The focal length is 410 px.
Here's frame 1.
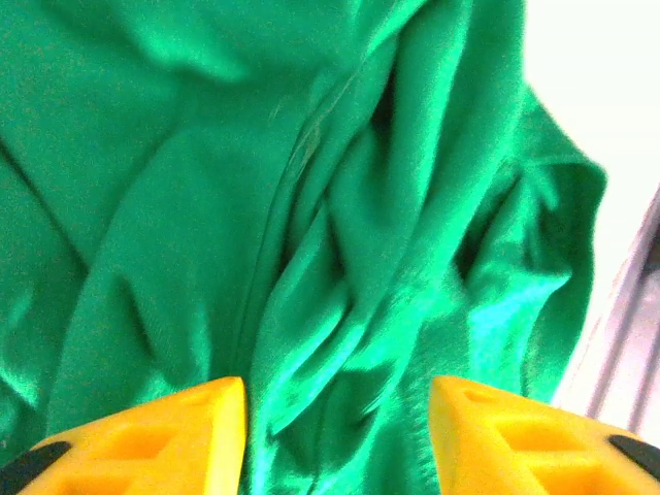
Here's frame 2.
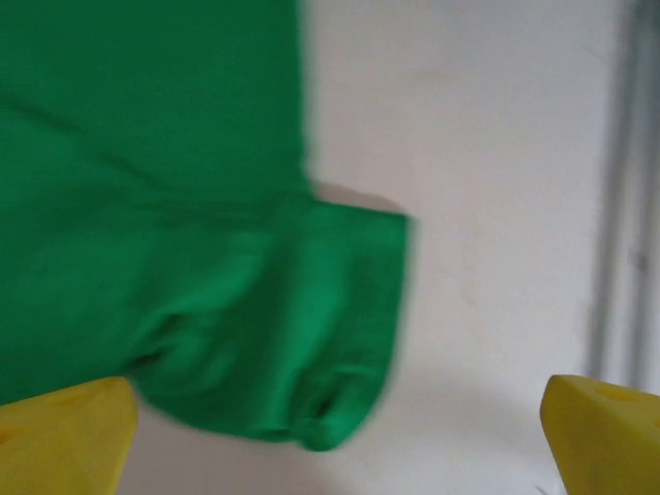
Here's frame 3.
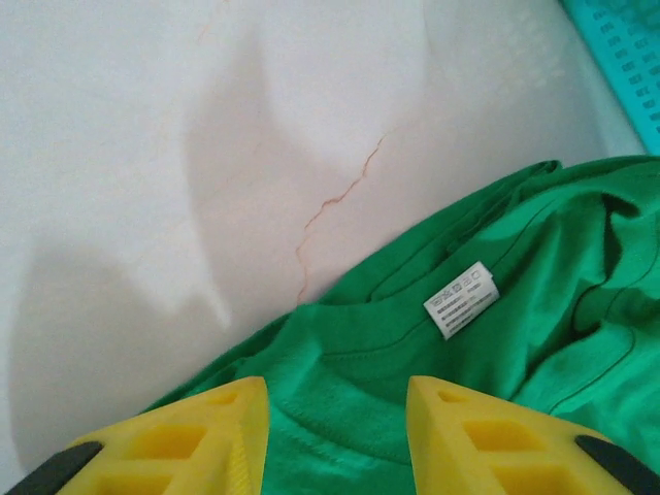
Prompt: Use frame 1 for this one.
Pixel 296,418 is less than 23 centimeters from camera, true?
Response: yes

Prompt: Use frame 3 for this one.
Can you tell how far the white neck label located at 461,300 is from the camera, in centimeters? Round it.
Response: 17

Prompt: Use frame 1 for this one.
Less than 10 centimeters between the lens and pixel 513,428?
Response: yes

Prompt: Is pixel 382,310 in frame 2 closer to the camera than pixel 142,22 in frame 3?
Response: no

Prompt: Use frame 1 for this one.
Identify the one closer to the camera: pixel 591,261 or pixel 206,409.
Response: pixel 206,409

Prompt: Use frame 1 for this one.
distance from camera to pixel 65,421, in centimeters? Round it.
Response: 10

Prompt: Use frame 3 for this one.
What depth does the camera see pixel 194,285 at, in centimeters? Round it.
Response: 14

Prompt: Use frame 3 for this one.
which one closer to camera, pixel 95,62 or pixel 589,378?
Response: pixel 95,62

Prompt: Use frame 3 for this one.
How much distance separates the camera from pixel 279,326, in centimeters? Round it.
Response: 15

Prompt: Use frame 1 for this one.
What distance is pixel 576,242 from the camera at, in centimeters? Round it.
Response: 19

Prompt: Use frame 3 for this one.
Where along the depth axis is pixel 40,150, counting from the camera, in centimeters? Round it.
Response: 12

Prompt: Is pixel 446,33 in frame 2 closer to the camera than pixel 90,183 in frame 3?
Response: no

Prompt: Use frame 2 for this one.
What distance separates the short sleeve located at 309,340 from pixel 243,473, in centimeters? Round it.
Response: 10

